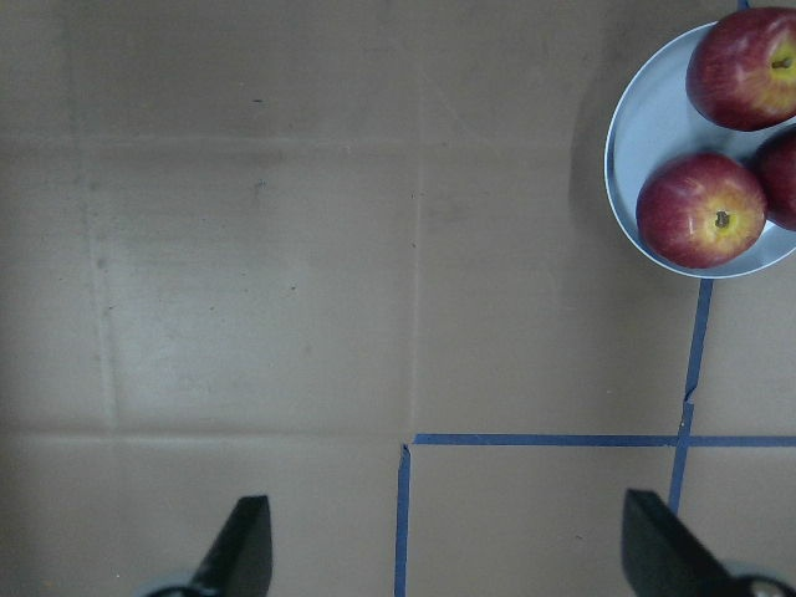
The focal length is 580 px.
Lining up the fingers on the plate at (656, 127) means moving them 17.3 cm right and 15.7 cm up.
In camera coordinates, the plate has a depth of 42.3 cm.
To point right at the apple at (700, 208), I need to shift 18.2 cm right and 9.5 cm up.
